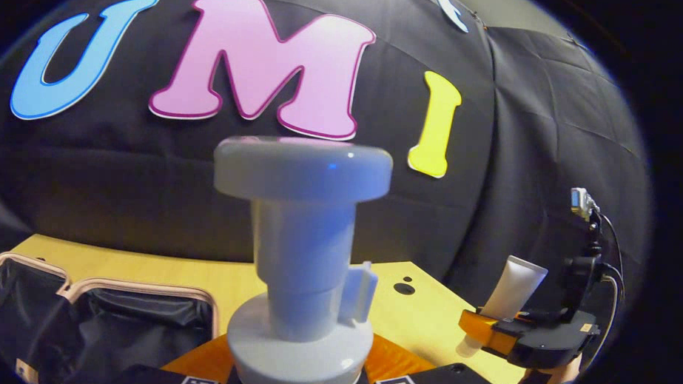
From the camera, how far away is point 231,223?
42.7cm

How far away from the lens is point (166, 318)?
0.704 feet

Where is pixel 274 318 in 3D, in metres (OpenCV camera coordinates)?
(-0.019, 0.044, 0.062)

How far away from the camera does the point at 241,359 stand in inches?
2.15

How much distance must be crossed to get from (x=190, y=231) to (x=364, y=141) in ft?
1.323

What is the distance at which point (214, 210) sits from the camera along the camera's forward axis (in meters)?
0.400

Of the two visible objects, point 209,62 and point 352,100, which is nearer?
point 209,62

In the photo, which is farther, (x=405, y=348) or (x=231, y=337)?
(x=405, y=348)

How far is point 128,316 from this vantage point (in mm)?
190

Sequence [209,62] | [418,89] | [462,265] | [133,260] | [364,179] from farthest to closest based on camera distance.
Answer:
[462,265]
[418,89]
[133,260]
[209,62]
[364,179]

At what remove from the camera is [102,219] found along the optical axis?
298mm

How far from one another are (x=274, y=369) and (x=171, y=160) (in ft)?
1.312

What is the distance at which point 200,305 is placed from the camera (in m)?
0.248

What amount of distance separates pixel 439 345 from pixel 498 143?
749mm

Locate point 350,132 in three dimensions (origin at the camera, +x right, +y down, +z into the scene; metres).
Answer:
(0.019, -0.128, 0.445)

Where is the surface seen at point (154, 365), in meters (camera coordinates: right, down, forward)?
(-0.215, 0.232, 0.140)

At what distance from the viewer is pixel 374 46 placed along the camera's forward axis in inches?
16.39

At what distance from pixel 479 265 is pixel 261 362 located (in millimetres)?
891

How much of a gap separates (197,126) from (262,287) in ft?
1.191

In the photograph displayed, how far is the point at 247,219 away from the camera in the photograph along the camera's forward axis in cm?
43.7

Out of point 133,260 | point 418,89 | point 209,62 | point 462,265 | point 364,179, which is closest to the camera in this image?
point 364,179

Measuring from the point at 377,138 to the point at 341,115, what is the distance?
0.329 ft

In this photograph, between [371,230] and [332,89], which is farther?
[371,230]
